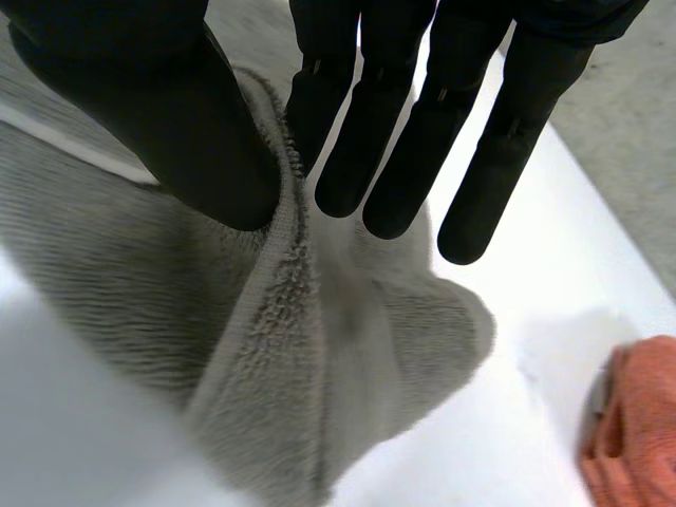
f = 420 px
How far away from the viewer does pixel x=648, y=243 sit? Use a full sentence. Pixel x=648, y=243 appears at a camera distance of 55.2 centimeters.
How far from the camera would you say pixel x=55, y=457 is? Use a full sentence. Looking through the camera, pixel x=55, y=457 is about 13.8 centimeters away.
Depth to pixel x=471, y=386, please. Use a full sentence. The distance from the camera to pixel x=471, y=386 comes out to 26.1 centimeters.
